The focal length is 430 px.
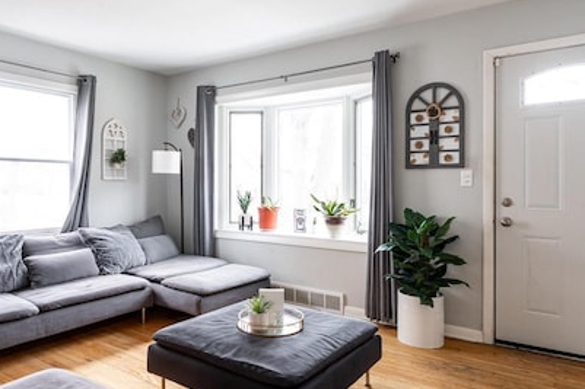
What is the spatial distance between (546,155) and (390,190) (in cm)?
111

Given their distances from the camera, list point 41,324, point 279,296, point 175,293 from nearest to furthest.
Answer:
point 279,296
point 41,324
point 175,293

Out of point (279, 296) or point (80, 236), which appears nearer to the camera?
point (279, 296)

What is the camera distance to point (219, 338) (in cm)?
229

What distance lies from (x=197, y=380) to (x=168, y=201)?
10.9 ft

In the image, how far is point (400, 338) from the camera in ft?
11.5

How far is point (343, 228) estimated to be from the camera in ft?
13.7

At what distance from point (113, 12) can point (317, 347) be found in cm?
285

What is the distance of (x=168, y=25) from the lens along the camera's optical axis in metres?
3.50

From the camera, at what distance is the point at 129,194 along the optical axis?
4710mm

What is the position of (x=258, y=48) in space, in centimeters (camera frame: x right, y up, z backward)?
(-35, 148, -426)

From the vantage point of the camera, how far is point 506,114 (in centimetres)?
337

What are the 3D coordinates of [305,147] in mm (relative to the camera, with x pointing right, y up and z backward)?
(124, 519, -4721)

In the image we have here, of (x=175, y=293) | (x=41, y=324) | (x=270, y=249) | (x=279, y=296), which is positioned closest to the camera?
(x=279, y=296)

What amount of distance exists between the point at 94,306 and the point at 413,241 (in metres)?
2.56

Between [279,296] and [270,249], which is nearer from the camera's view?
[279,296]

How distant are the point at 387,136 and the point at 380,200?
55 centimetres

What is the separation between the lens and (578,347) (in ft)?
10.6

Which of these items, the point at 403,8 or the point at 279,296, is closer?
the point at 279,296

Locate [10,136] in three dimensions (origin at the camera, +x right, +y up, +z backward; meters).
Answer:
(-2.62, 0.54, -3.68)

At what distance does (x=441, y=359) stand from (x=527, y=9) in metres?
2.60

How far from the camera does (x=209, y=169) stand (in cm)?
471

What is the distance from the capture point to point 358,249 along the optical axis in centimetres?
394
